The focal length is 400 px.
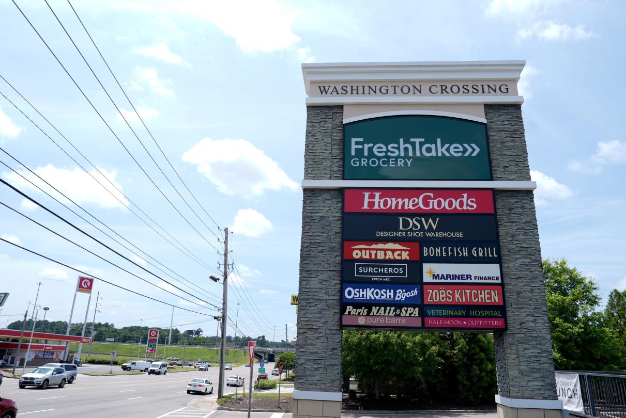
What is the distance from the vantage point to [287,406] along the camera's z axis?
2524cm

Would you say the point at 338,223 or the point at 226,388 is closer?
the point at 338,223

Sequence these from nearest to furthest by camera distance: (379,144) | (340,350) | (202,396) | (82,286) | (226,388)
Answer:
(340,350), (379,144), (202,396), (226,388), (82,286)

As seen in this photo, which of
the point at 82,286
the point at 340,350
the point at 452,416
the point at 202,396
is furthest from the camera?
the point at 82,286

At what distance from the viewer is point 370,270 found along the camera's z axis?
12.2 metres

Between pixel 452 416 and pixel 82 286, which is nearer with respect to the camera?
pixel 452 416

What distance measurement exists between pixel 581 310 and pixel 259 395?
85.3 feet

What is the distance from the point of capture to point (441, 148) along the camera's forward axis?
13.5m

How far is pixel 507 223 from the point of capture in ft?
41.6

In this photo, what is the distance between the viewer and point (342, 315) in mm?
11836

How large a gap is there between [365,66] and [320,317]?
8.71 m

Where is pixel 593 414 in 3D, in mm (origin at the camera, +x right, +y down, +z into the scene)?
(11427, 8377, 16368)

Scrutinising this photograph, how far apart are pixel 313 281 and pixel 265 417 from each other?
13.4 m

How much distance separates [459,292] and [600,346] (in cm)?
2536

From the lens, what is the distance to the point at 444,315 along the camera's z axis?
11.6m

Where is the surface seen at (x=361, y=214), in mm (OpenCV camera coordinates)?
(1554, 171, 12777)

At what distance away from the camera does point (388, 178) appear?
13.2 meters

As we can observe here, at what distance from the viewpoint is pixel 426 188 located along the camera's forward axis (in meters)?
12.9

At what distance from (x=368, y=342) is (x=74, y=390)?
21392mm

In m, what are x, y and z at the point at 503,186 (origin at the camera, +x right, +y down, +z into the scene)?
(6.11, -0.72, 12.88)

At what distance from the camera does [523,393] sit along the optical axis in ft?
36.7

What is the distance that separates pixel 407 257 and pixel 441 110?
5402mm

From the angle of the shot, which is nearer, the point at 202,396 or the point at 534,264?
the point at 534,264
